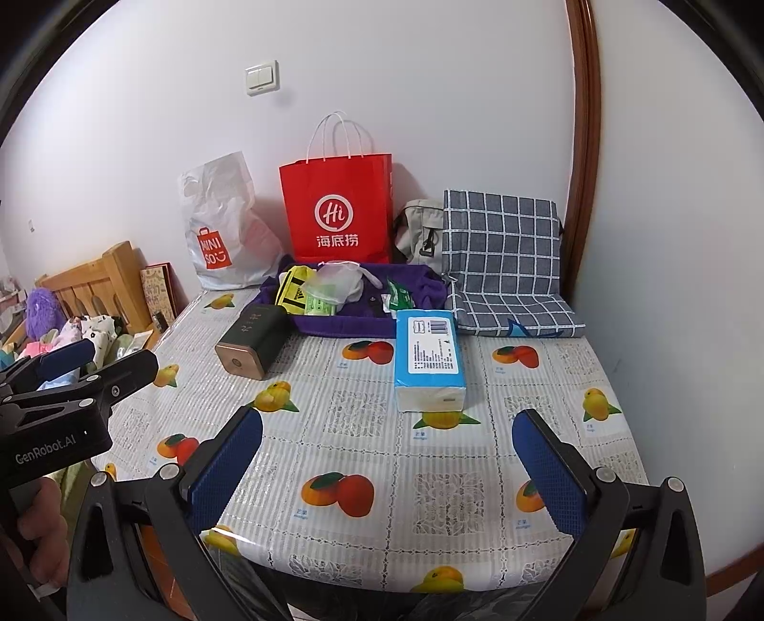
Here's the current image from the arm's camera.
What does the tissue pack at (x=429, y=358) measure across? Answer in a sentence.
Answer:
The real width of the tissue pack at (x=429, y=358) is roughly 0.090 metres.
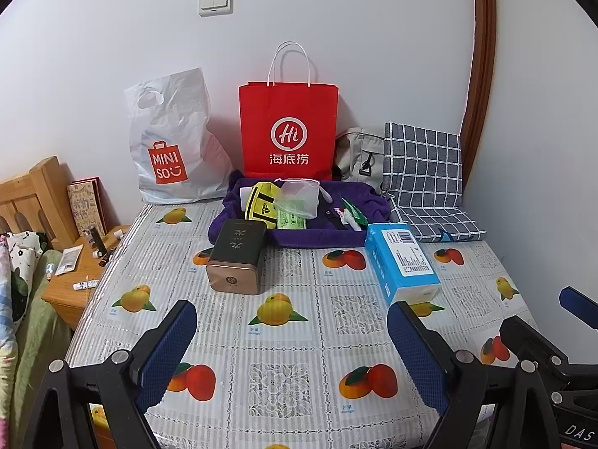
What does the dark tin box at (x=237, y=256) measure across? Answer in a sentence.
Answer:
The real width of the dark tin box at (x=237, y=256) is roughly 0.081 metres.
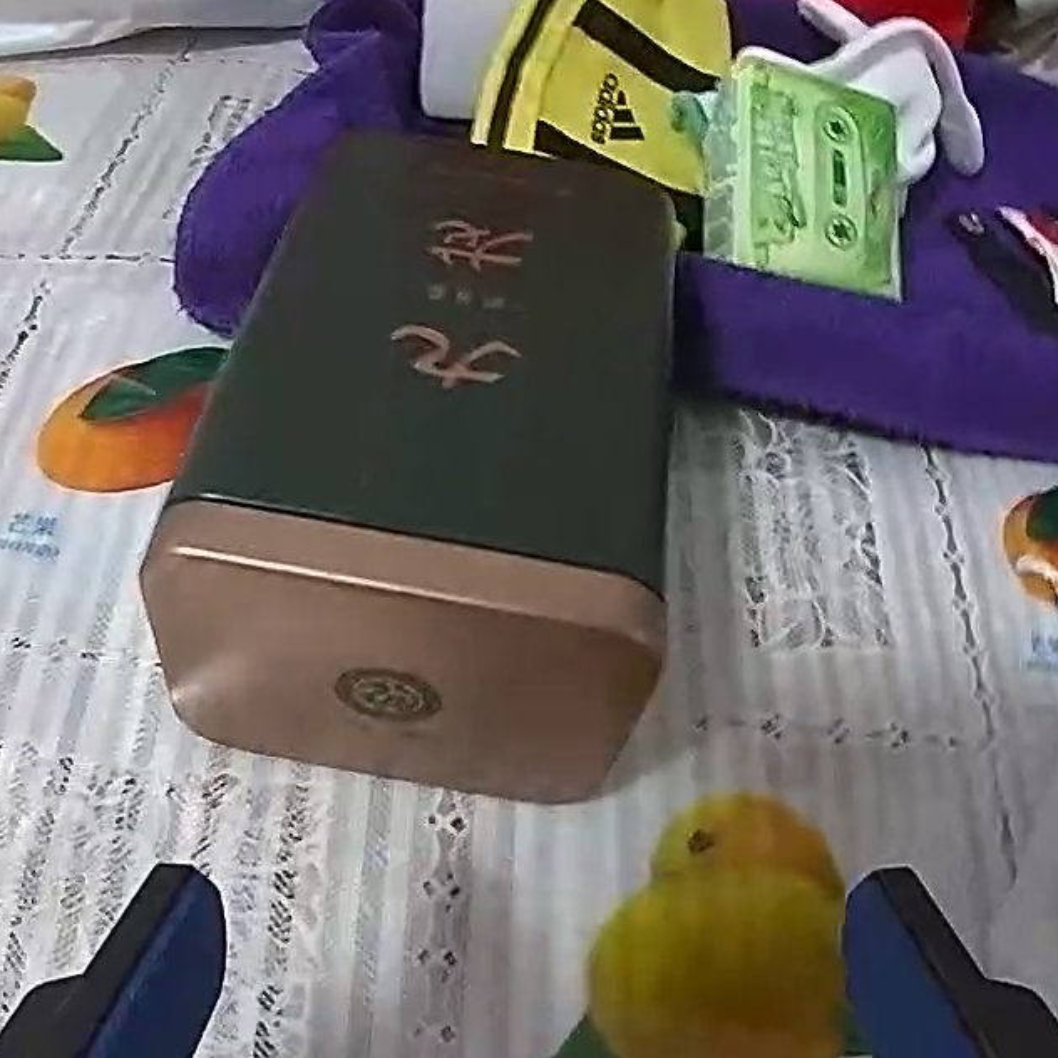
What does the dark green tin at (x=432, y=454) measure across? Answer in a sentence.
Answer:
The real width of the dark green tin at (x=432, y=454) is roughly 0.075 metres.
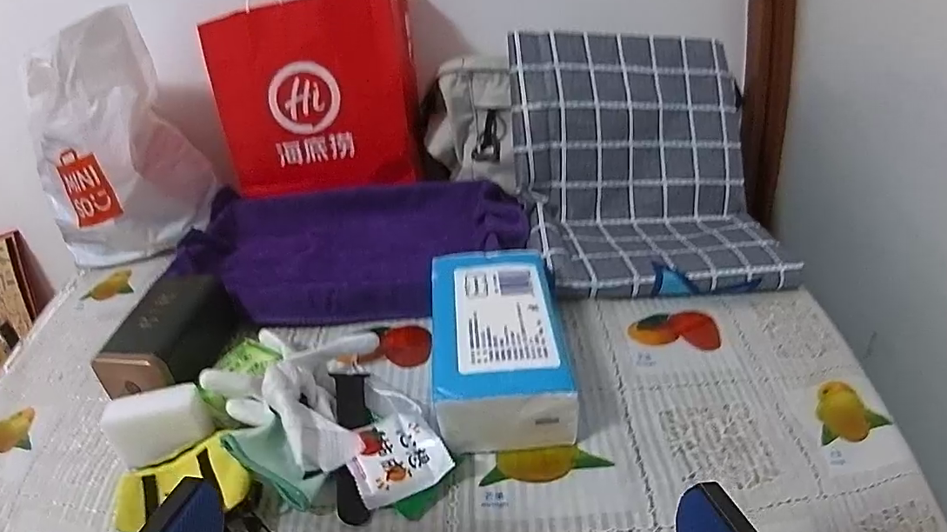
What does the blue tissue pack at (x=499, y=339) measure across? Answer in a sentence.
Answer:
The real width of the blue tissue pack at (x=499, y=339) is roughly 0.088 metres.
